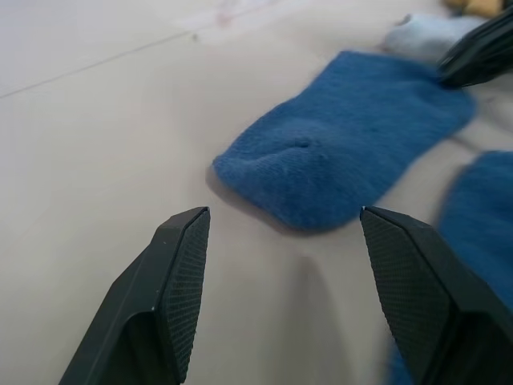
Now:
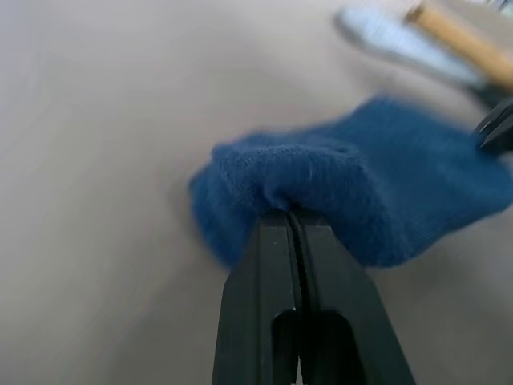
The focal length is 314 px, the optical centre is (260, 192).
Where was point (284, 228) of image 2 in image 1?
on the gripper
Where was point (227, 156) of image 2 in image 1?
moved
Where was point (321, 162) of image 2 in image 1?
moved
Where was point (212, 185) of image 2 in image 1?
moved
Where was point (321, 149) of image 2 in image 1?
moved
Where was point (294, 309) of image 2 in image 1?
on the gripper
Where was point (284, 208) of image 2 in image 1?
moved
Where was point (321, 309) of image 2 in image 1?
on the gripper
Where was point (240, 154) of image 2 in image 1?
moved
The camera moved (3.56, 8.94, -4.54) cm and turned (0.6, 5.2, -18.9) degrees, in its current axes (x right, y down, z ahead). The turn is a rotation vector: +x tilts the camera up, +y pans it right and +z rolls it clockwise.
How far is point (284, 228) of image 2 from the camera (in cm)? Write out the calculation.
Match in image 1: it moves with the camera, so can't triangulate
Depth ≈ 7.8 cm
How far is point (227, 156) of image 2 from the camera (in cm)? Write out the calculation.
Match in image 1: it moved, so can't triangulate
Depth ≈ 10.4 cm
